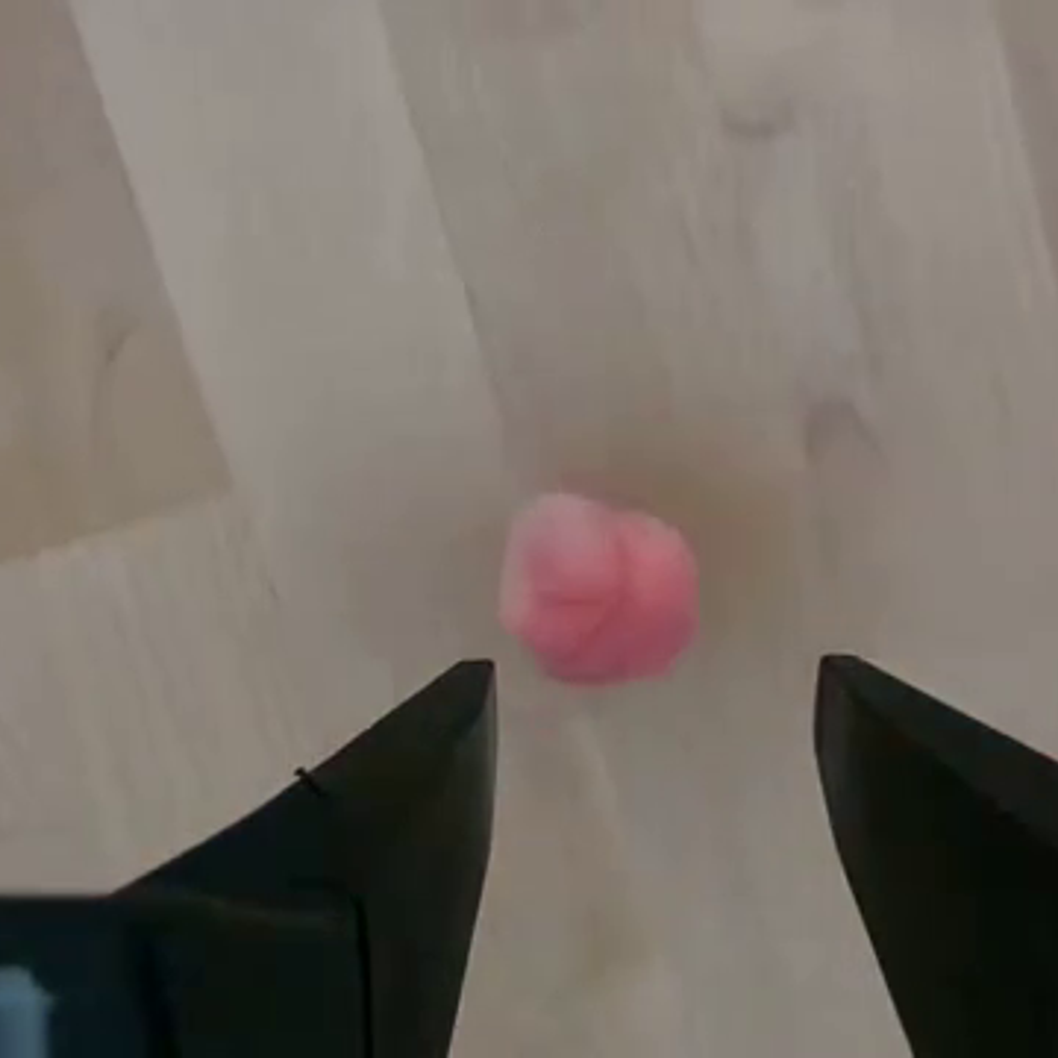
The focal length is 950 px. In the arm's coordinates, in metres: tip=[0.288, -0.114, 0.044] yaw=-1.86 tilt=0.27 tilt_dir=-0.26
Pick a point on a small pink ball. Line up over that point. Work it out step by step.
Small pink ball: at (601, 559)
Where the gripper would land: (638, 644)
Gap right in the image: about -0.006 m
Gap up in the image: about 0.012 m
Image right, in the arm's axes = (cos(yaw), sin(yaw)) = (cos(-1.86), sin(-1.86)) = (-0.285, -0.958)
Image up, in the arm's axes = (-sin(yaw), cos(yaw)) = (0.958, -0.285)
Move = gap right * image right + gap up * image up = -0.006 * (-0.285, -0.958) + 0.012 * (0.958, -0.285) = (0.013, 0.002) m
New position = tip + move = (0.288, -0.114) + (0.013, 0.002) = (0.301, -0.112) m
Length of the move = sqrt(0.013^2 + 0.002^2) = 0.013 m
Lined up already (within 0.02 m)? 0.013 < 0.02, so yes
